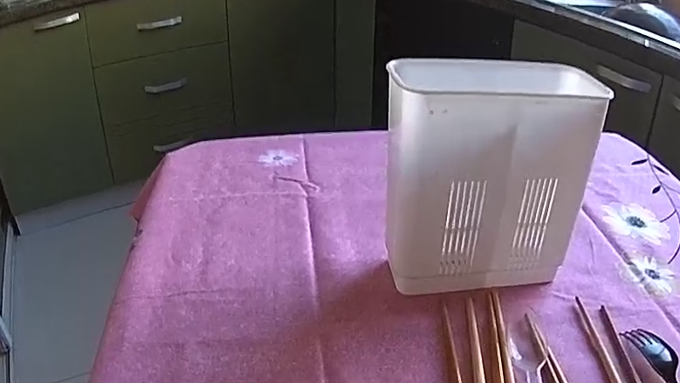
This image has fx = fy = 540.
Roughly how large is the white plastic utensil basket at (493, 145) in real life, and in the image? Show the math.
Actual span ≈ 16.4 cm
Edge pixels: (497, 286), (500, 61)
Span in the image = √((500 - 497)² + (286 - 61)²) = 225 px
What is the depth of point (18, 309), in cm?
139.0
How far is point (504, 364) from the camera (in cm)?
33.3
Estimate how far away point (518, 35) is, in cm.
109.9
